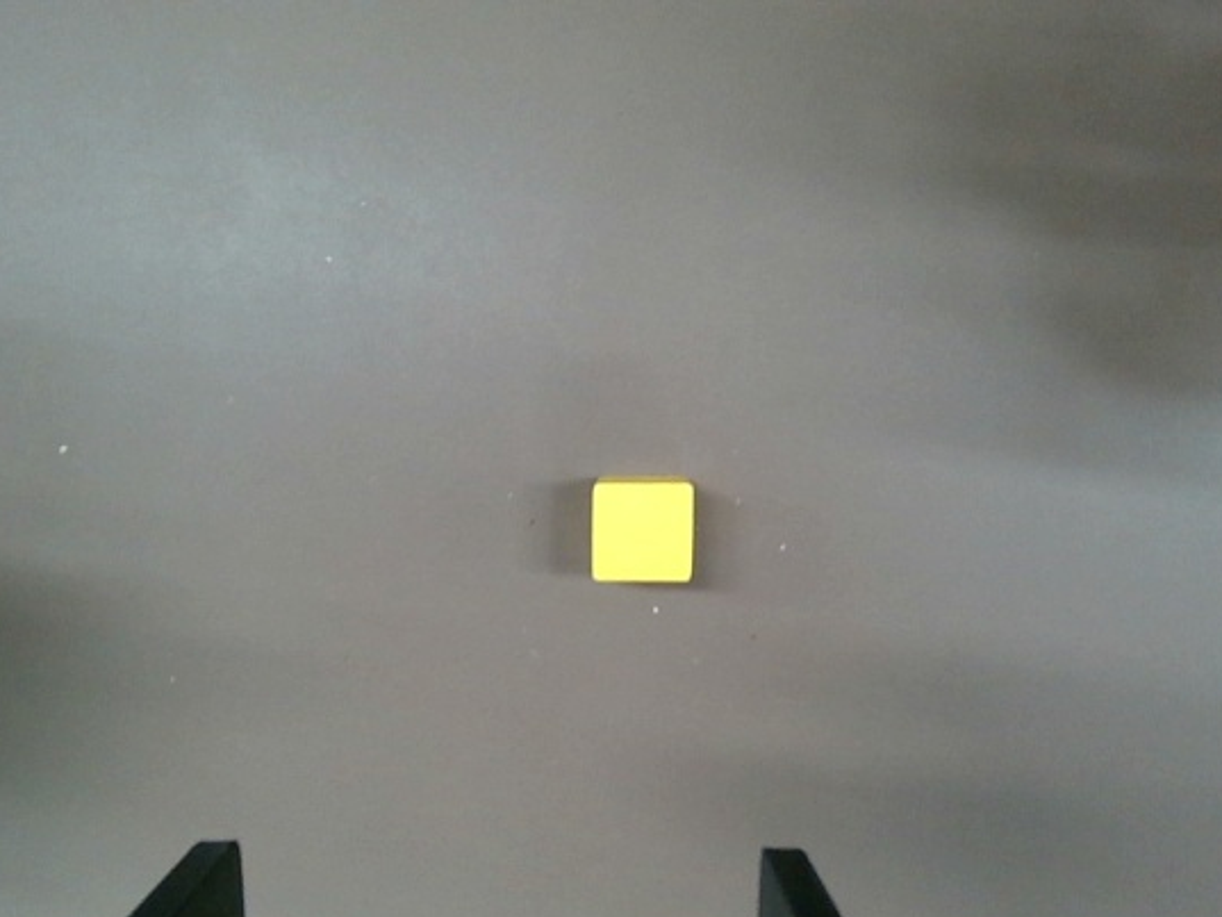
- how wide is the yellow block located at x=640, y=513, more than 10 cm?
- no
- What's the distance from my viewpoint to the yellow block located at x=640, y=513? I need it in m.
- 0.440 m
